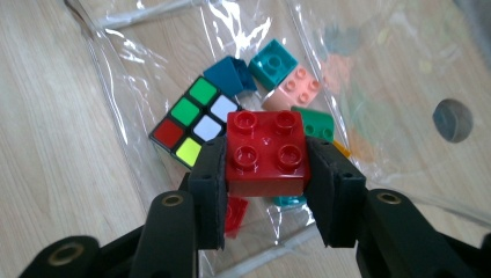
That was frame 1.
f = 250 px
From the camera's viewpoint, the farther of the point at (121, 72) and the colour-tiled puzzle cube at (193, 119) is the point at (121, 72).
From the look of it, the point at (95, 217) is 20 cm from the camera.
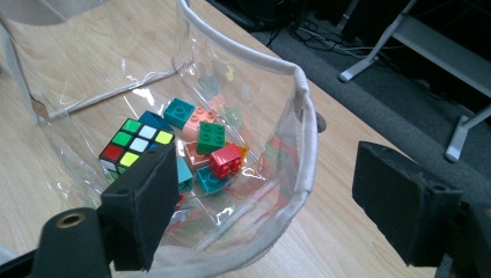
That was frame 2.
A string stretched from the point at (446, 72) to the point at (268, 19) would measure 136 cm.
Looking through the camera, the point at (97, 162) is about 29 cm away.
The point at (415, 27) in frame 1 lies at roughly 29 cm from the camera.
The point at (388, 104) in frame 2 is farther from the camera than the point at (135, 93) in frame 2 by 130 cm.
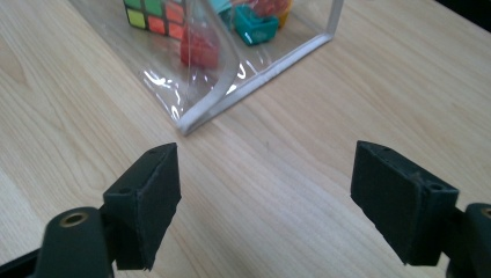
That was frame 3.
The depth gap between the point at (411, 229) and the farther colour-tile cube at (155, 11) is 14 cm.
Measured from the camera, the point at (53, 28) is 21 cm away.
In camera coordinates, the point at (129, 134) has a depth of 18 cm.
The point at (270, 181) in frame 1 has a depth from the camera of 9 cm.
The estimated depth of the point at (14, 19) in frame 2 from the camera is 19 cm.
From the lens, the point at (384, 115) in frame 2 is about 158 cm away.
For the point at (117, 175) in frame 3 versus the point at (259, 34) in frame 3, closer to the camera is the point at (117, 175) in frame 3.
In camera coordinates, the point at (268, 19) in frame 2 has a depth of 170 cm.
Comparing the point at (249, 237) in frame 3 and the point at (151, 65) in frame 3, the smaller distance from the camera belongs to the point at (249, 237) in frame 3.
